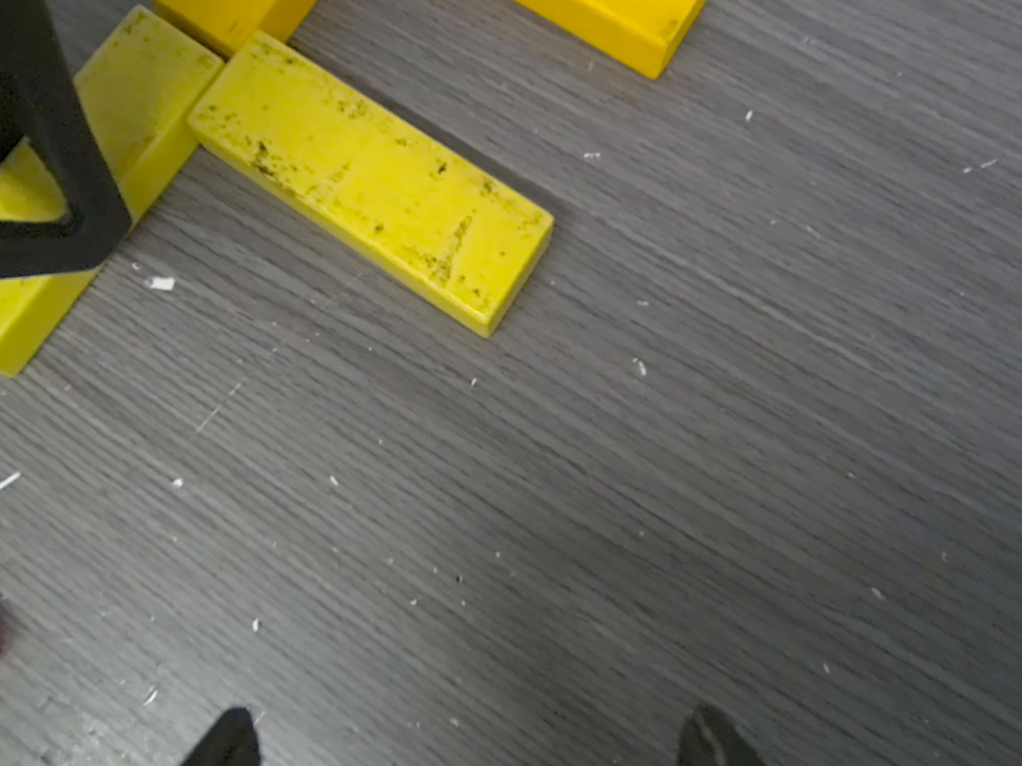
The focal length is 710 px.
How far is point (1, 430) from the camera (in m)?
0.171
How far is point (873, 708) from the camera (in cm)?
14.9
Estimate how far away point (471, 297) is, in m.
0.160
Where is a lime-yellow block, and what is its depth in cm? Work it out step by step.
Location: (452, 233)
Edges: (216, 81), (525, 280)
Apparent size = √((525 − 216)² + (280 − 81)²) = 368 px
Actual size ≈ 9.1 cm
Depth = focal length × actual size / apparent size = 710 × 9.1 / 368 = 17.6 cm
